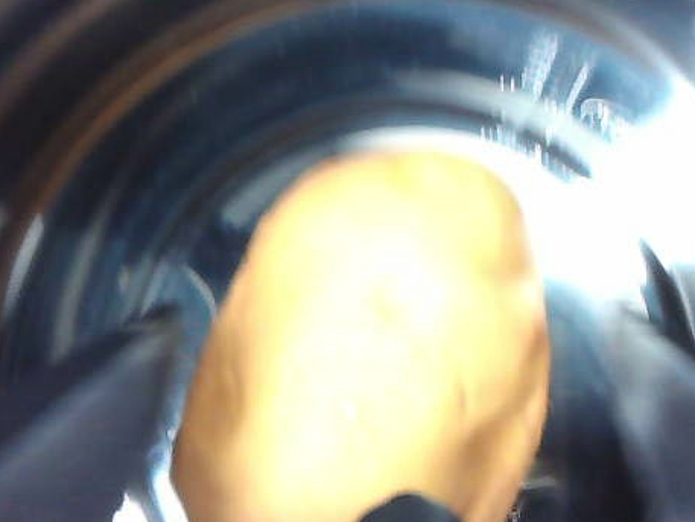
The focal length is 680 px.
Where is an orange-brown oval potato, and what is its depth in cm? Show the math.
Pixel: (373, 370)
Opposite edges: (361, 155), (361, 515)
Apparent size = 515 − 155 = 360 px
True size ≈ 5.0 cm
Distance = focal length × true size ÷ apparent size = 680 × 5.0 ÷ 360 = 9.4 cm
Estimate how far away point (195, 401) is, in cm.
10.6
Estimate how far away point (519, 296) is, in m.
0.10
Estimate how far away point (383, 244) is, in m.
0.10
